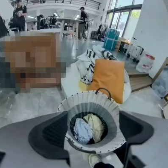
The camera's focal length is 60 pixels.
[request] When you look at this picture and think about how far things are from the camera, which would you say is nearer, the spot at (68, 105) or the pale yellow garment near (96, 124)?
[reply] The spot at (68, 105).
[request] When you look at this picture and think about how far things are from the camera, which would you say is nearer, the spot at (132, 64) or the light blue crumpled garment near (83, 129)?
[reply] The light blue crumpled garment near (83, 129).
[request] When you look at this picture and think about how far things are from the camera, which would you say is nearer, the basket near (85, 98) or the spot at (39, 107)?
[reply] The basket near (85, 98).
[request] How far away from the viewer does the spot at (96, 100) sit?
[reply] Approximately 523mm.
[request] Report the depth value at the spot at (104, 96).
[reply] Approximately 460mm.
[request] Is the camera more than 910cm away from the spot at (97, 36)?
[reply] No.
